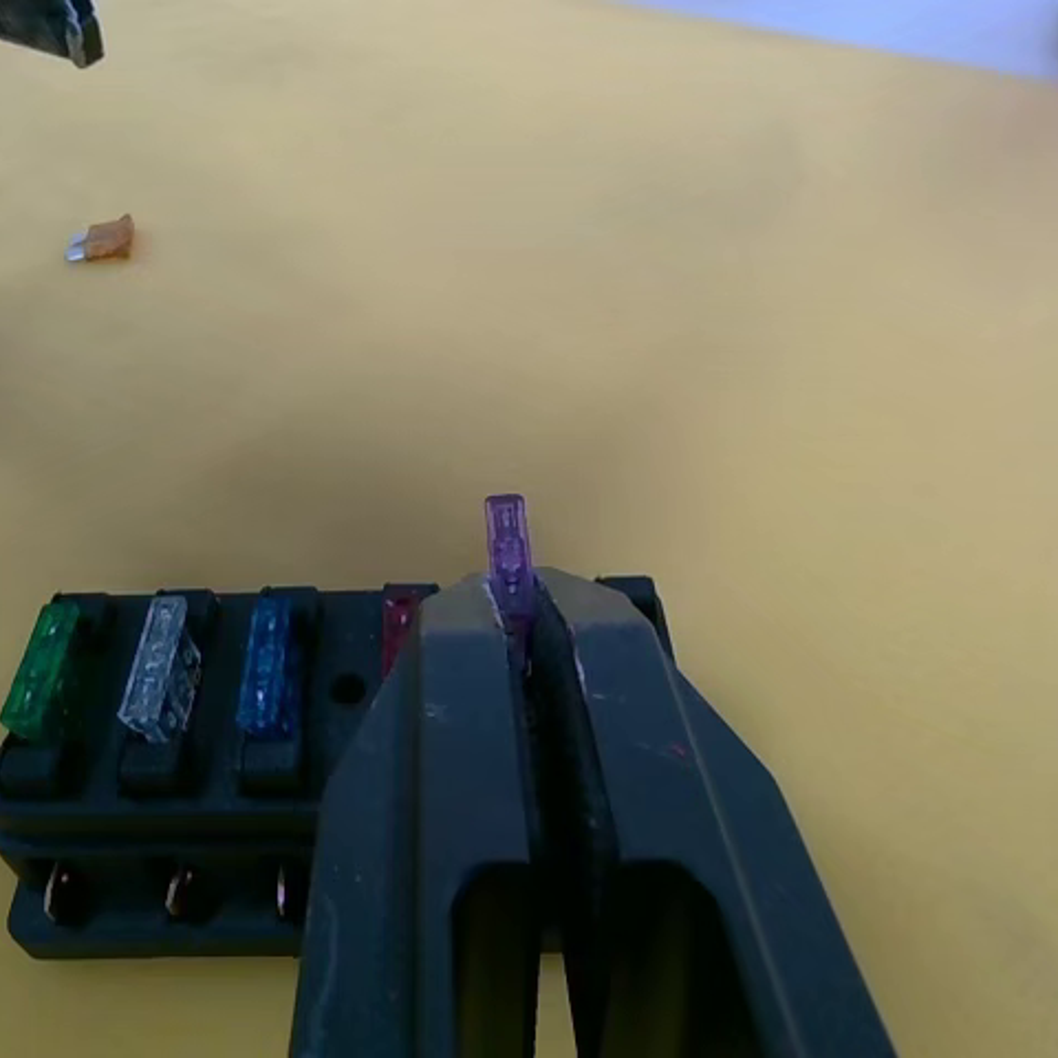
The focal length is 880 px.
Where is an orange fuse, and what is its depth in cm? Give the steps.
Pixel: (102, 241)
Opposite edges: (64, 255), (136, 233)
Apparent span = √((136 - 64)² + (255 - 233)²) = 75 px
Physical span ≈ 2.2 cm
Depth = focal length · physical span / apparent span = 880 · 2.2 / 75 = 25.8 cm
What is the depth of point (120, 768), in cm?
11.9
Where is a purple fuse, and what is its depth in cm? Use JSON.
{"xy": [510, 543], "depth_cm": 10.1}
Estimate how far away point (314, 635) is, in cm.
13.5
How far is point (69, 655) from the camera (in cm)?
12.8
